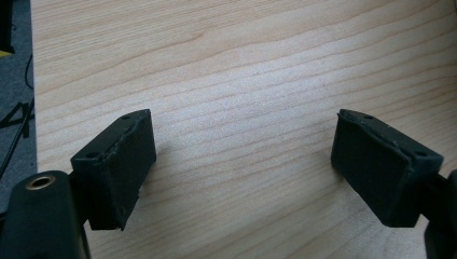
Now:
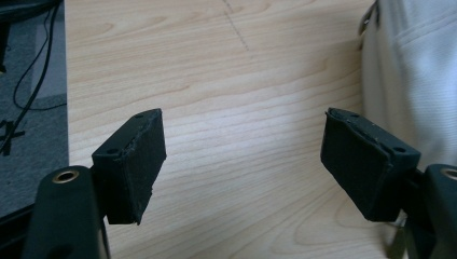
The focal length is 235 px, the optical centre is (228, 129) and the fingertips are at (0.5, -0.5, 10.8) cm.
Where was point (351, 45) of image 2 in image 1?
out of view
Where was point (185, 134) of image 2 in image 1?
[202, 102]
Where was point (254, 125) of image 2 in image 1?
[303, 85]
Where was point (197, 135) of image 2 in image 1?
[220, 103]
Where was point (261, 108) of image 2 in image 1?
[310, 59]
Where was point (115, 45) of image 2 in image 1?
out of view
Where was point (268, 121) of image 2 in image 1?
[323, 77]
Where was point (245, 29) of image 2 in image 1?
out of view
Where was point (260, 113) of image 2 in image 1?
[309, 67]
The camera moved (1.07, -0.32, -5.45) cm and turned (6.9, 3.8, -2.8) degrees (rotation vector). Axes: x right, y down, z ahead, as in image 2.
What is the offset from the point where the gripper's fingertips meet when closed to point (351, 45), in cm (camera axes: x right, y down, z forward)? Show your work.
In image 1: out of view, so can't triangulate
Estimated depth ≈ 24.1 cm
Right of the camera ≈ 12.8 cm
Down from the camera ≈ -8.7 cm
Offset = (right, down, depth) - fingertips = (12.8, -8.7, 24.1) - (0.5, -0.5, 10.8) = (12.3, -8.2, 13.3) cm
Would the fingertips close on that exact spot? no
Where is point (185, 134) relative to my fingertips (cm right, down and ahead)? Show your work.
In image 1: (202, 102)
Lens distortion: small
Corrected for the turn = (202, 102) rotated by (-6.9, -3.8, 2.8) degrees = (187, 129)
Disparity in y = 129 - 134 = -5 px, too small to triangulate
Estimated depth ≈ 16.8 cm
Right of the camera = (x - centre x) × depth / focal length = (185 - 228) × 16.8 / 235 = -3.1 cm
Down from the camera = (y - centre y) × depth / focal length = (134 - 129) × 16.8 / 235 = 0.4 cm
Offset = (right, down, depth) - fingertips = (-3.1, 0.4, 16.8) - (0.5, -0.5, 10.8) = (-3.6, 0.9, 6.0) cm
Would the fingertips close on that exact spot? no
